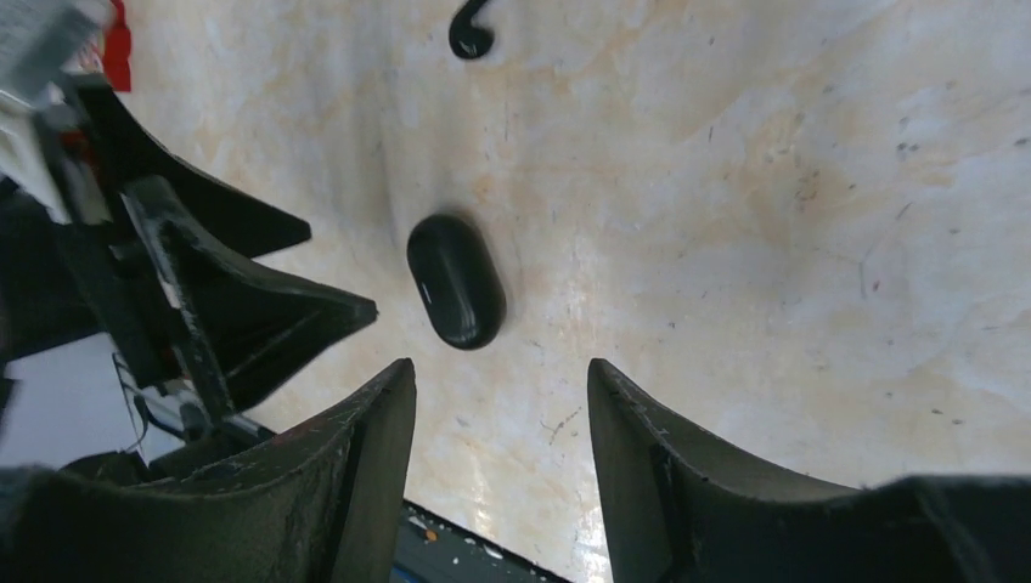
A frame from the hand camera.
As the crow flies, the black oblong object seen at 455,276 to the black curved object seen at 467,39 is 4 in.
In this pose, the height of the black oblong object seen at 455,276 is 1 in.
